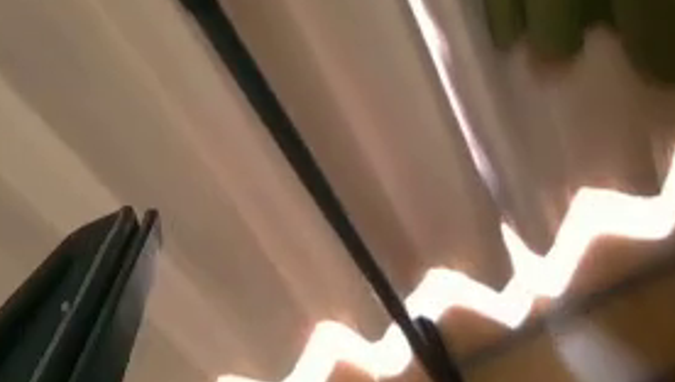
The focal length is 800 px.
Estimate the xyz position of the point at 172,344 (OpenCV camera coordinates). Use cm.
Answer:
(-25.0, 23.3, 123.1)

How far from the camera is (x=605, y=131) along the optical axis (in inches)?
44.09

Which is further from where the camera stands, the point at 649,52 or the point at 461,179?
the point at 461,179

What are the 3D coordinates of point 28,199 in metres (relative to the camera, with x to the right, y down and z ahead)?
(-0.364, 0.012, 0.979)

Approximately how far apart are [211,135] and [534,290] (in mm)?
563

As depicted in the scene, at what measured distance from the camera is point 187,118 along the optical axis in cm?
98.1

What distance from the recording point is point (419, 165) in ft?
3.502

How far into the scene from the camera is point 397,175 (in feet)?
3.594

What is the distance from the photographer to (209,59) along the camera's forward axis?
0.877 m

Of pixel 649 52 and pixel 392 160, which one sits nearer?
pixel 649 52

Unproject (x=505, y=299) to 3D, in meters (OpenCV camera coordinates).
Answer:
(0.264, 0.171, 1.255)

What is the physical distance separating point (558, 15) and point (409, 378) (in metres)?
0.626

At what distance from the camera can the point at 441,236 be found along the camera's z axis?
46.47 inches

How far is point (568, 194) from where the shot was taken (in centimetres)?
119.4

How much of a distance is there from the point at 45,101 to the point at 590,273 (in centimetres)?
80.9

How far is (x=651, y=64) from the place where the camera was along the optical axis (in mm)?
827

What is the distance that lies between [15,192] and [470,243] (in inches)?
24.01

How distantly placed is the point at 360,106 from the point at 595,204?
45.5cm

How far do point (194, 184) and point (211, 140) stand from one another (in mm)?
62

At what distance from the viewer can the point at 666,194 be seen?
1230 mm

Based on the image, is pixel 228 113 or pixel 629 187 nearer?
pixel 228 113
